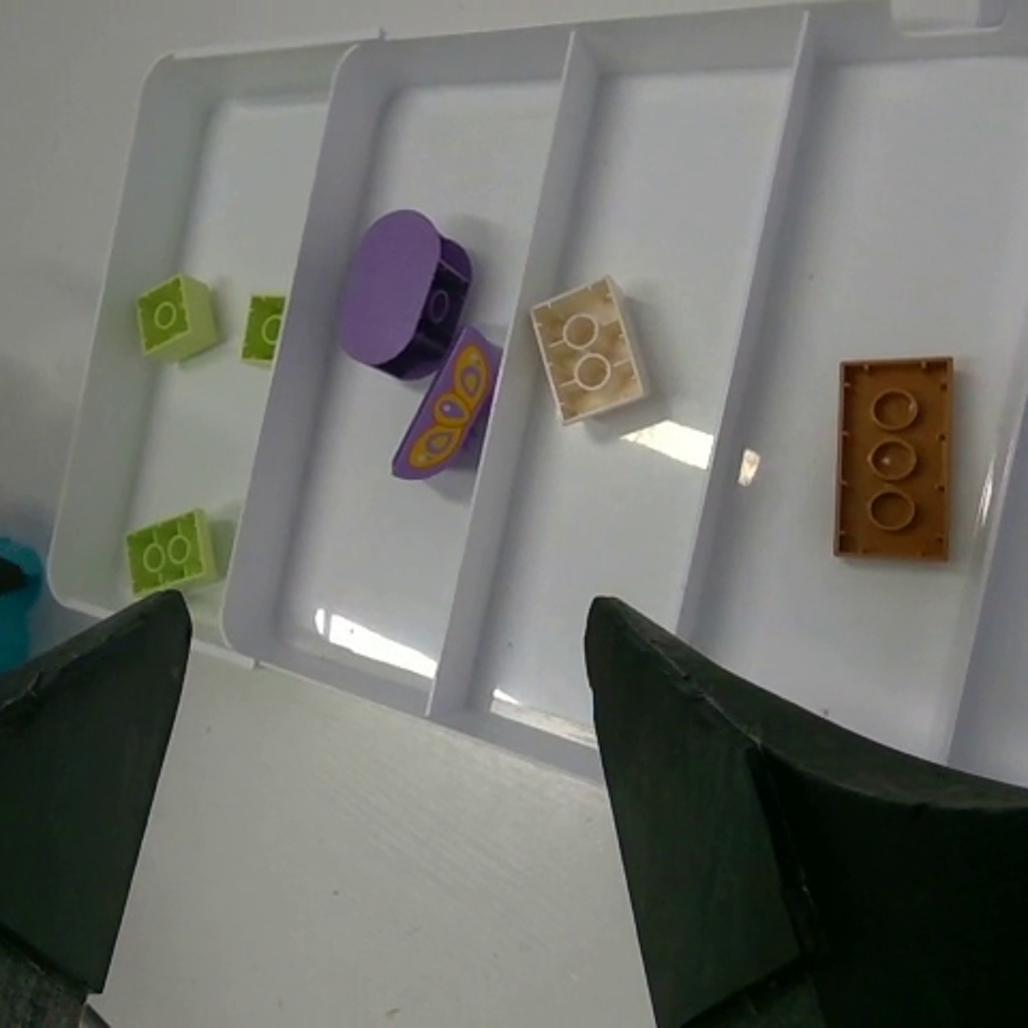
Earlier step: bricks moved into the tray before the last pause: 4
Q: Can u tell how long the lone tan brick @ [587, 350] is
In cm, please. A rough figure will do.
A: Looks like 5 cm.
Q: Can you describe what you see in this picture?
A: A white divided tray on a pale surface holds green, purple, tan and brown toy bricks sorted by colour, with dark gripper fingers in the foreground.
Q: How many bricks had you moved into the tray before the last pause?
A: 4 bricks
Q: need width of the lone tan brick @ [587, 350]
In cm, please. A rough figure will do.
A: Probably around 3 cm.
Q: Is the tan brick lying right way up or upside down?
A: Upside down
